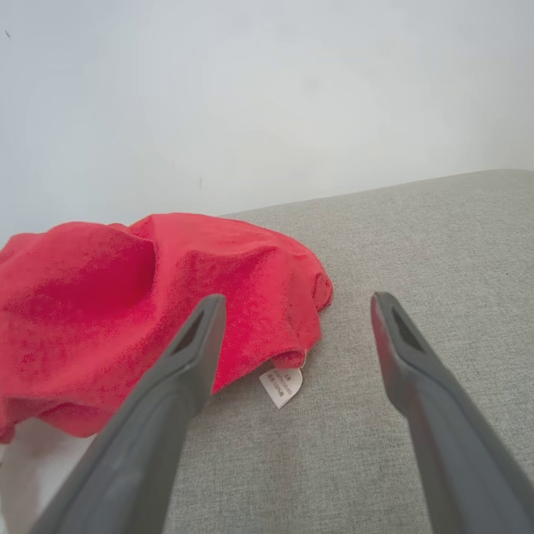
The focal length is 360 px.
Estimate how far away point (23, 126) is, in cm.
51.9
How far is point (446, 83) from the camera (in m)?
0.53
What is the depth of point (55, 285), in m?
0.18
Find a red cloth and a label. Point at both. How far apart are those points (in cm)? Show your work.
Red cloth: pixel (64, 325), depth ≈ 18.2 cm
Label: pixel (282, 380), depth ≈ 22.1 cm
Offset in the image plane ≈ 11.3 cm
Depth offset = 22.1 − 18.2 = 3.9 cm
Straight-line distance = √(offset in the image plane² + depth offset²) = √(11.3² + 3.9²) = 12.0 cm
